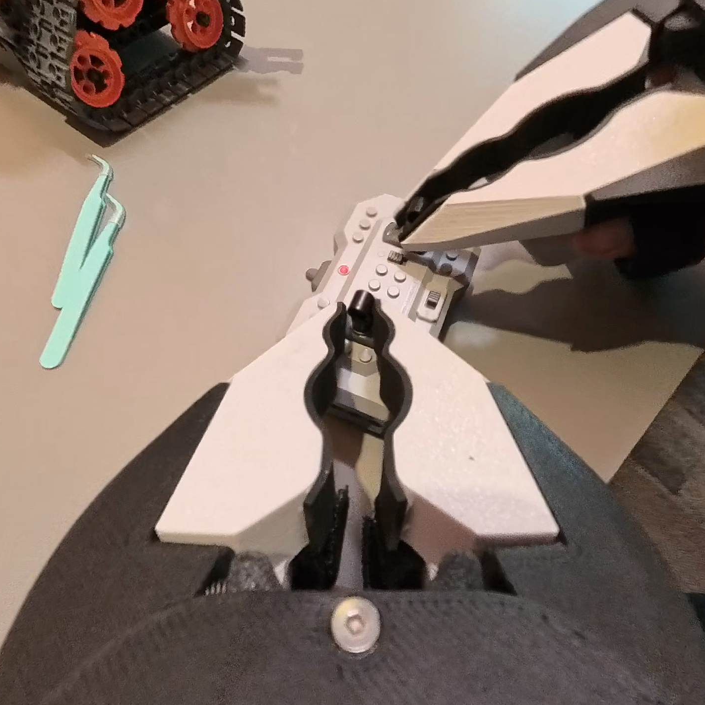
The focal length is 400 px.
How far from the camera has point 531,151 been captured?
5.88 inches

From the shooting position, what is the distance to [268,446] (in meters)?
0.079

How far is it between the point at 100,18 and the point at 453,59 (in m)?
0.220

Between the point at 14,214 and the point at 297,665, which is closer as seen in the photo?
the point at 297,665

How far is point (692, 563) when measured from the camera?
102.9 centimetres

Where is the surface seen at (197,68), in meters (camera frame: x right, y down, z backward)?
(-0.103, -0.189, -0.264)

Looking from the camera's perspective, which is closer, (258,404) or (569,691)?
(569,691)

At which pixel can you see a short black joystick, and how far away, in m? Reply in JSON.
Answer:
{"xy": [359, 301], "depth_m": 0.148}

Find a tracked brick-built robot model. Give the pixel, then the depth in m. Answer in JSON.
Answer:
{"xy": [89, 0], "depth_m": 0.199}

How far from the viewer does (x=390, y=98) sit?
0.862 feet

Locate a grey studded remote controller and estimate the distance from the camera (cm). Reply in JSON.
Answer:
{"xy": [390, 283], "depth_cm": 16.2}

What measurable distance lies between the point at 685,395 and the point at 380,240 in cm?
146.6

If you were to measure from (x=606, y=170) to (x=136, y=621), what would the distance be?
153 millimetres

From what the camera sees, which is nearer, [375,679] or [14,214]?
[375,679]

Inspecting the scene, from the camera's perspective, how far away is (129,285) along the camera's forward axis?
0.655 feet

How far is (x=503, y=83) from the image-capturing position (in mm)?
274

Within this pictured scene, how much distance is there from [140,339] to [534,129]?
0.187 m

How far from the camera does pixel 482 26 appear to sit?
0.300m

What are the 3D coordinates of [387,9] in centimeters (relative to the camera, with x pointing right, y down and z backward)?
(2.7, -26.6, -30.5)

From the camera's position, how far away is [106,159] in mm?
233
